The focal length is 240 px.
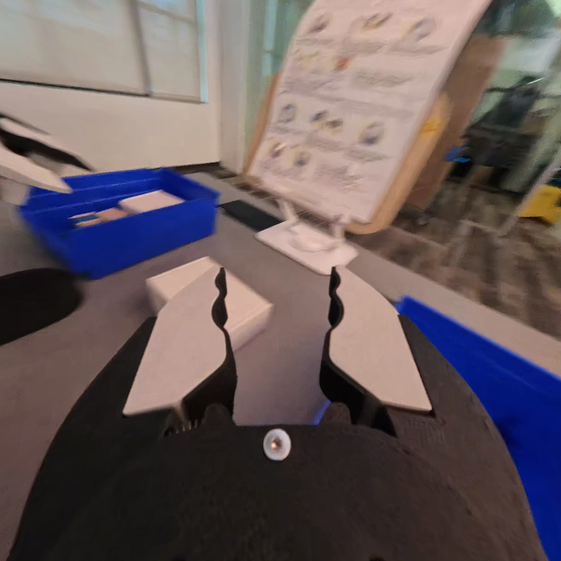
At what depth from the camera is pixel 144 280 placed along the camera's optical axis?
16.48 inches

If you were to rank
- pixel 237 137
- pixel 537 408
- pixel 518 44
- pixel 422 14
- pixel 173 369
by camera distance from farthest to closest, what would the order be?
1. pixel 518 44
2. pixel 237 137
3. pixel 422 14
4. pixel 537 408
5. pixel 173 369

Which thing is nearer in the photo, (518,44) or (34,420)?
(34,420)

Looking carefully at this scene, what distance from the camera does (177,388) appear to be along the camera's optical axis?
0.065 m

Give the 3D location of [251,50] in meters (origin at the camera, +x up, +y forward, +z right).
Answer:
(2.810, 2.870, -0.351)

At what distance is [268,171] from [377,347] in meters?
0.494

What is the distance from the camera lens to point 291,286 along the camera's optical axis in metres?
0.470

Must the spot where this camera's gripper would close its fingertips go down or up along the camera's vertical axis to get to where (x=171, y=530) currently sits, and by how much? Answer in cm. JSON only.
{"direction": "down", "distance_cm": 4.9}

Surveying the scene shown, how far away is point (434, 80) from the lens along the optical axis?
13.53 inches

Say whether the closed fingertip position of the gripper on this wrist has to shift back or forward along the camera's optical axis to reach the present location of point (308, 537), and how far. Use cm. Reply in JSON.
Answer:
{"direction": "back", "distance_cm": 10.6}

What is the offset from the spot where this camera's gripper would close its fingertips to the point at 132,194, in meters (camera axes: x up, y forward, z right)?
(0.198, 0.416, -0.350)

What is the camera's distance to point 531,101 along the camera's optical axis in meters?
4.281

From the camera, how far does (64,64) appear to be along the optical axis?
2.007 metres

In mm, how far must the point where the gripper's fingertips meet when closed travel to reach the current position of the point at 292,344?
243

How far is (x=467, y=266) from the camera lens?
223.2 cm

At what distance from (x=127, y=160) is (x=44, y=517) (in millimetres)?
3376

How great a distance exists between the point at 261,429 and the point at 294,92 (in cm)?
56.0

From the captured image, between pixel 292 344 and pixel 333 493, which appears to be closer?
pixel 333 493

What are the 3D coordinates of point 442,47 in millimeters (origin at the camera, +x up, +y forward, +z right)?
(335, 338, 232)

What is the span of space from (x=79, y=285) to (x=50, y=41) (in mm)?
2886

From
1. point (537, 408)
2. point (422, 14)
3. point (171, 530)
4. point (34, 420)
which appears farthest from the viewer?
point (422, 14)

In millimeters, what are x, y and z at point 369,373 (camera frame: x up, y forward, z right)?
(-27, 69, 26)

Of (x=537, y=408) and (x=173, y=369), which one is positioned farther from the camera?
(x=537, y=408)

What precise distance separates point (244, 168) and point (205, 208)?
129 mm

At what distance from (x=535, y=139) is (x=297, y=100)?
6.661 m

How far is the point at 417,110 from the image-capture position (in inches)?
14.09

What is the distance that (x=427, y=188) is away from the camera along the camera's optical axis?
2.609 metres
